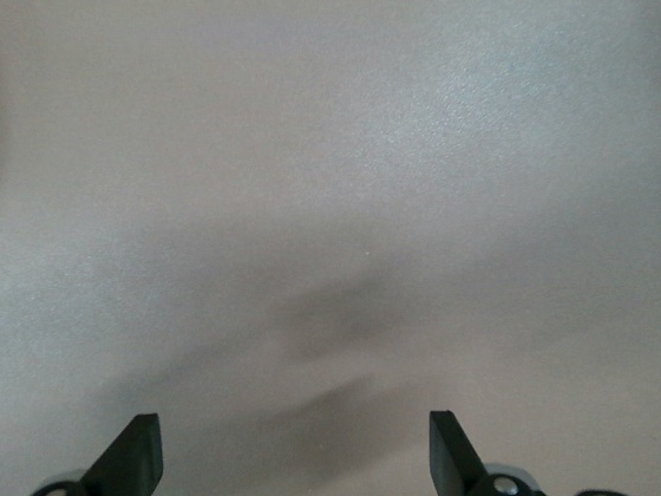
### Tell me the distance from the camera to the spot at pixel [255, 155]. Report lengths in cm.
about 20cm

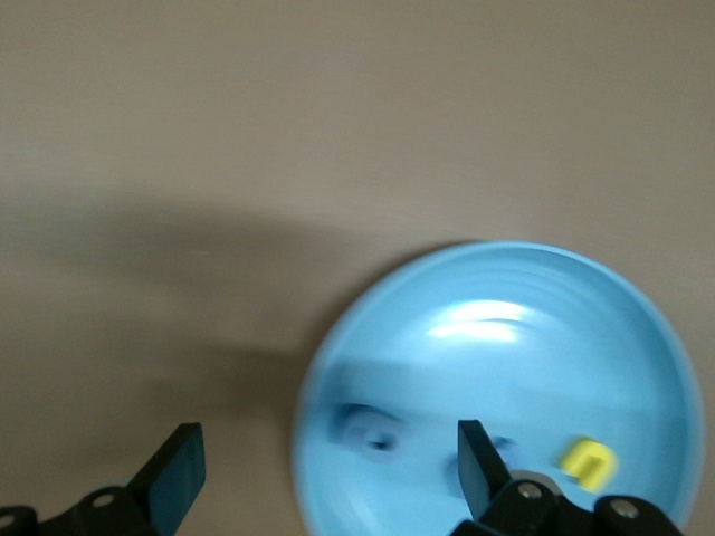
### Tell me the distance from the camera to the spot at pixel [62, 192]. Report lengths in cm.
about 20cm

